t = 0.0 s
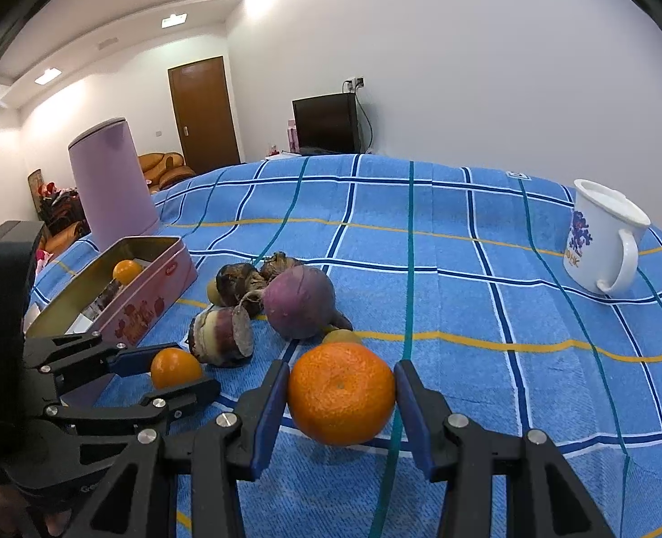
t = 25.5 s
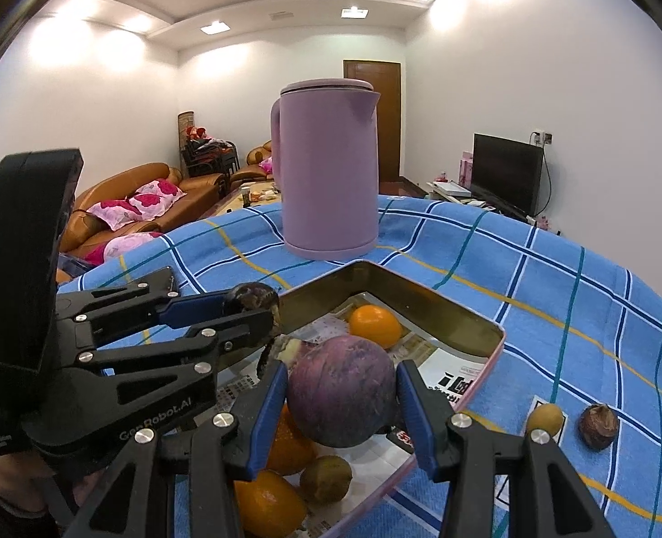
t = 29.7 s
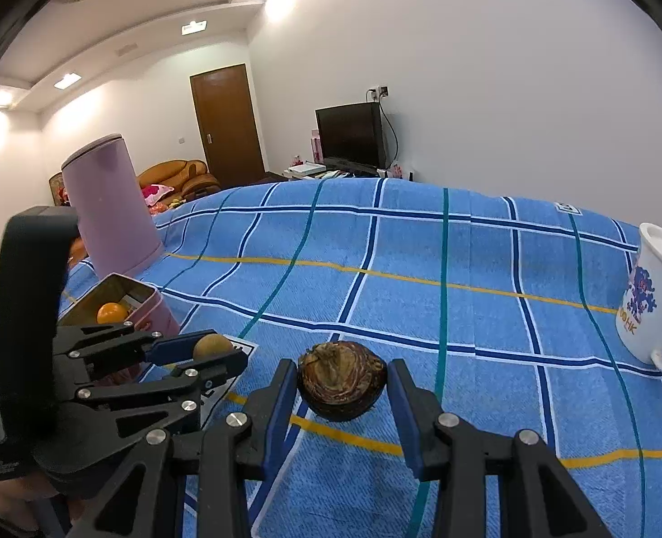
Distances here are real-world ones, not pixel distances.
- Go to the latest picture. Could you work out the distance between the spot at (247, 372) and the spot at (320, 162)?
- 96.1 inches
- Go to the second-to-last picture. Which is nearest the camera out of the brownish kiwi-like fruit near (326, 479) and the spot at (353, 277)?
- the brownish kiwi-like fruit near (326, 479)
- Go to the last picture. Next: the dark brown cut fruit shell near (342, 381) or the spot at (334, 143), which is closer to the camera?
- the dark brown cut fruit shell near (342, 381)
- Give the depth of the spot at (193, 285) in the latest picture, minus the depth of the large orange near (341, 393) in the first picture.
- 8.0 inches
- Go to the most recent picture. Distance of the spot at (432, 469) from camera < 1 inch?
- no
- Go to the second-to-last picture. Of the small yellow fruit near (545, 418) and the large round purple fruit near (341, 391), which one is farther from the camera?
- the small yellow fruit
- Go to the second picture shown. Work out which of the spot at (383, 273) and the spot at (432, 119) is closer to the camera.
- the spot at (383, 273)
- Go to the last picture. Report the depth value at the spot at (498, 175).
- 42.6 inches
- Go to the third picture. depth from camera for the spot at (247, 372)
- 7.3 inches
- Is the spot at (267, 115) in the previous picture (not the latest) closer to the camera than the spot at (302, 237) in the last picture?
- no
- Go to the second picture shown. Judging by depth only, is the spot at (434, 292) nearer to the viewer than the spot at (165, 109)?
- yes
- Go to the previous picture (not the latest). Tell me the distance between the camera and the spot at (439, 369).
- 7.5 inches
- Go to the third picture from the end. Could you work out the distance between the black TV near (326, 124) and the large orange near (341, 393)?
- 80.4 inches
